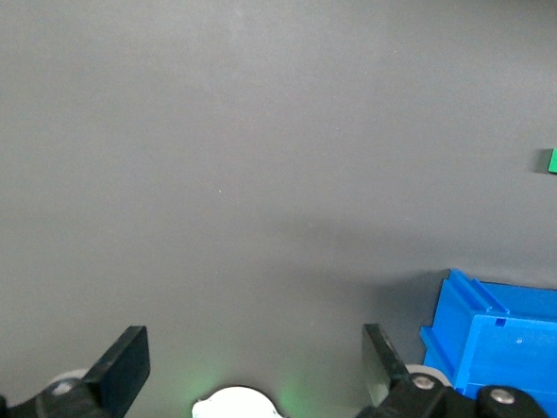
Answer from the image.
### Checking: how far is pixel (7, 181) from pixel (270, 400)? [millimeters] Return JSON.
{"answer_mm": 609}

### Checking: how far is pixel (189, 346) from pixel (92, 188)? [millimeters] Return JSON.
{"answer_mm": 329}

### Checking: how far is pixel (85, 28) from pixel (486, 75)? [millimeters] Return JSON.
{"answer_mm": 597}

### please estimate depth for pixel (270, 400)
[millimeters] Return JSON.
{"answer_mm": 693}

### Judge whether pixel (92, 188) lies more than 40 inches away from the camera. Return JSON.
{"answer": false}

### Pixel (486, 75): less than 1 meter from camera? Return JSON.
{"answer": true}

